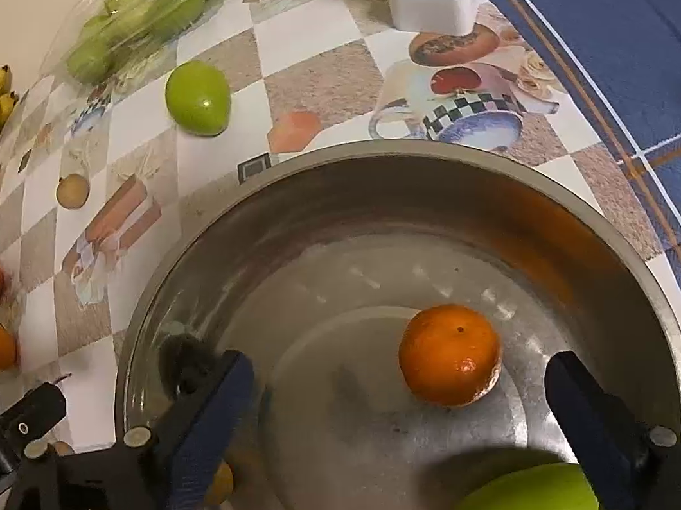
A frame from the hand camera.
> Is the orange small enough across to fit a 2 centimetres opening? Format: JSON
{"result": false}
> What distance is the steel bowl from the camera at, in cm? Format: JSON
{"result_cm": 15.9}
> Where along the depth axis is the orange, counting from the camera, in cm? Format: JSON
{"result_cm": 12.6}
